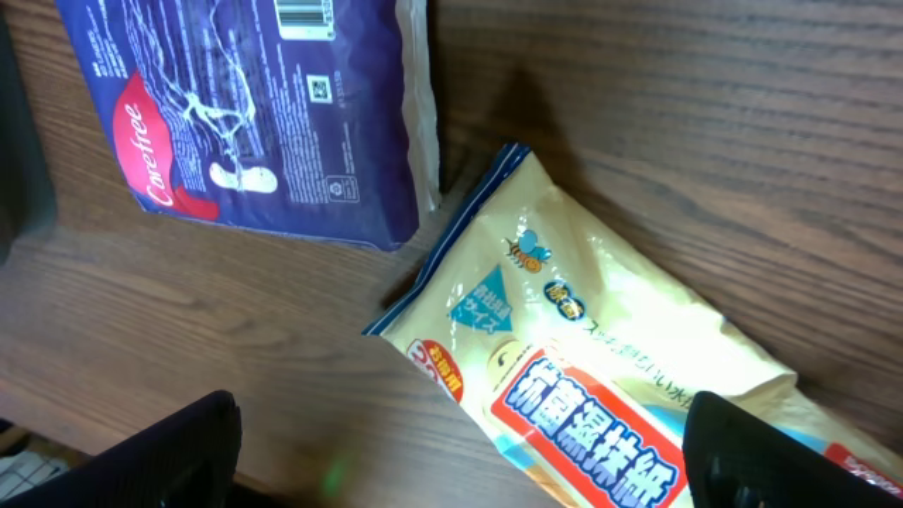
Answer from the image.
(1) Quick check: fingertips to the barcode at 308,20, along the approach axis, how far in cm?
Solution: 7.8
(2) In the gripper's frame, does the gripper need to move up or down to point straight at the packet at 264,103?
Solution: up
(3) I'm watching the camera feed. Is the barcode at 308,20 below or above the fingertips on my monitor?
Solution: above
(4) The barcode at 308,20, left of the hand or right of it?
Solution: left
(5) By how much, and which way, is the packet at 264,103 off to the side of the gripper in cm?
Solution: 6.1 left
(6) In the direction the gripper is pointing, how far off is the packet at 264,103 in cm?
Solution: 8.4
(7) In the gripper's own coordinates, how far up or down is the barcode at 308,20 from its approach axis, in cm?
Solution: 7.5 up
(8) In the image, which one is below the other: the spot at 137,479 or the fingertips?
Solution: the spot at 137,479
